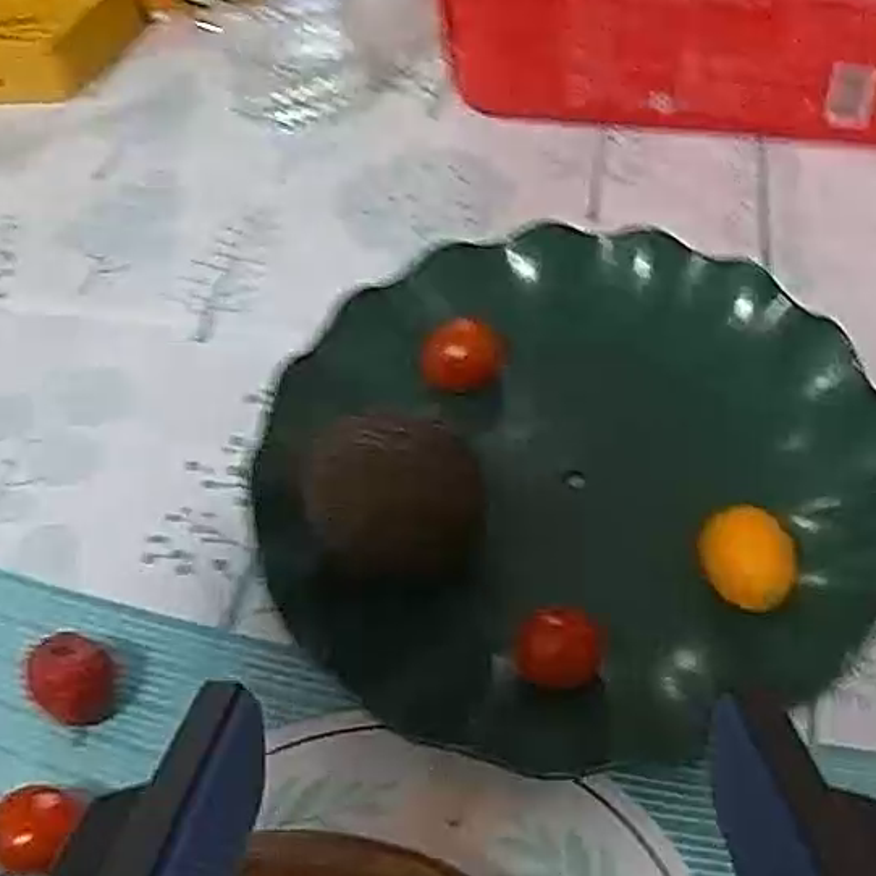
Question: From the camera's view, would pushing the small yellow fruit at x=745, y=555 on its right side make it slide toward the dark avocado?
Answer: yes

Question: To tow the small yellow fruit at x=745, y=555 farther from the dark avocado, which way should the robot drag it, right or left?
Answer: right

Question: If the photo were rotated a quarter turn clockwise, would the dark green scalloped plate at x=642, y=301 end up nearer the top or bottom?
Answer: bottom

